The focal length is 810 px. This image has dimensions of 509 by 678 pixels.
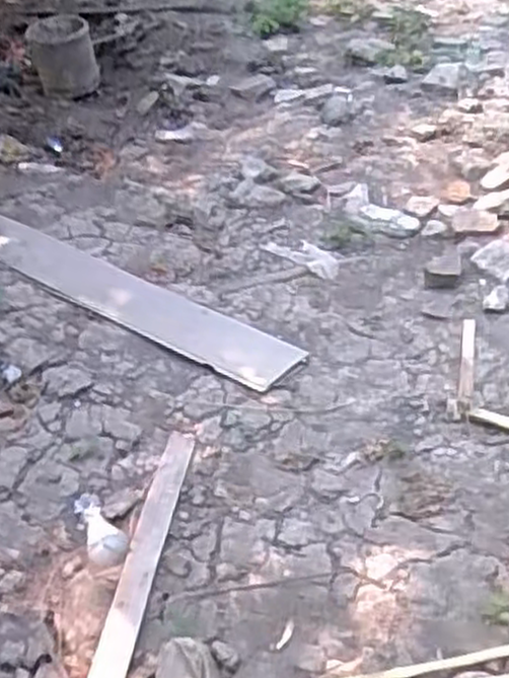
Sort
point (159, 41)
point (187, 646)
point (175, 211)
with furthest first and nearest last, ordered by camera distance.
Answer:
point (159, 41)
point (175, 211)
point (187, 646)

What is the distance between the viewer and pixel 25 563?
99.1 centimetres

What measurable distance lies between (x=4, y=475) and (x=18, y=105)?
1376 mm

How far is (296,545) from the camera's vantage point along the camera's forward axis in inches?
39.56

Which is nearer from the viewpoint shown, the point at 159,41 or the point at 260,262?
the point at 260,262

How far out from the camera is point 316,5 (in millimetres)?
2465

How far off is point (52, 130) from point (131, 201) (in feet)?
1.778

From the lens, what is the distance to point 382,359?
50.35 inches

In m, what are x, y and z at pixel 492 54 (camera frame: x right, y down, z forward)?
(0.651, -0.781, 2.141)

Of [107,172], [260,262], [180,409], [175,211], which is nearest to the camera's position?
[180,409]

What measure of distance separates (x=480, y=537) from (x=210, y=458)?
36.9cm

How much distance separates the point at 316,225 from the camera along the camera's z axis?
5.148 feet

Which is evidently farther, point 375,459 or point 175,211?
point 175,211

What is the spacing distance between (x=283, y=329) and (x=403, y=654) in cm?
58.0

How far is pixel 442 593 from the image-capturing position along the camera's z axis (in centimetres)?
94.3

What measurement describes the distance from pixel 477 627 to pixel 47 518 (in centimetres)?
53.4

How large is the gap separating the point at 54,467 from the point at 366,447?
423 mm

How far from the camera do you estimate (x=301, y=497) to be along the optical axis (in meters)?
1.064

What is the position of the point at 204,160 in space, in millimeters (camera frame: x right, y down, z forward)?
(-114, -410, 1844)

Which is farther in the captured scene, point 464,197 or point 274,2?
point 274,2

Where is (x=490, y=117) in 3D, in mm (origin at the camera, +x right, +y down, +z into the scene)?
(541, -511, 1802)

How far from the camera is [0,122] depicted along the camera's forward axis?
82.36 inches

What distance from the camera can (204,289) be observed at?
1.435 meters
